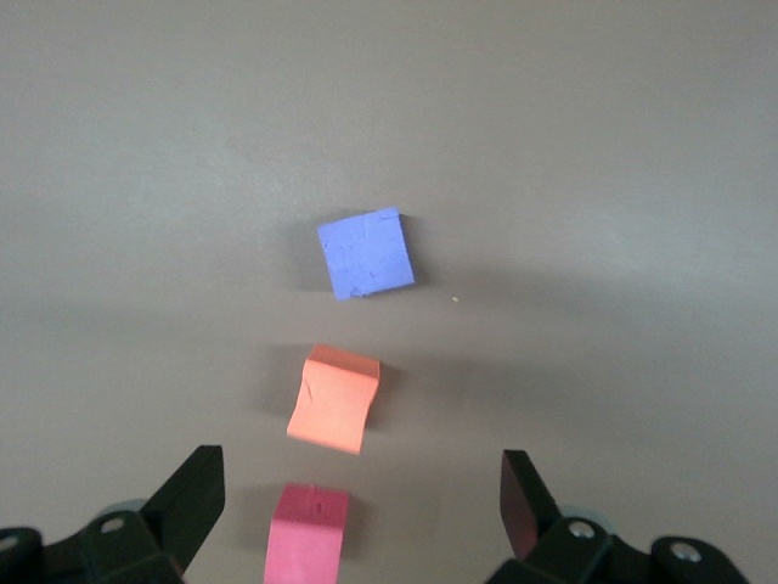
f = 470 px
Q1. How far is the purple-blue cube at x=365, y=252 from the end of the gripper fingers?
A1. About 21.2 cm from the purple-blue cube at x=365, y=252.

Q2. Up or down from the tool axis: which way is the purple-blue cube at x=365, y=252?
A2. Move the gripper up.

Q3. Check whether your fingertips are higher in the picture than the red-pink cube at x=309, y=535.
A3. Yes.

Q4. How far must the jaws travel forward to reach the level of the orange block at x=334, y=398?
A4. It's 20.1 cm.

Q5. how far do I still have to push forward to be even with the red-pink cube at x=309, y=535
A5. The red-pink cube at x=309, y=535: 20.3 cm.

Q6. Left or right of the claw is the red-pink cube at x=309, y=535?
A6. Left for the red-pink cube at x=309, y=535.

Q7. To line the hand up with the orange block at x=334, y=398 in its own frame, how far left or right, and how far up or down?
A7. Move 3.5 cm left and 3.4 cm down.

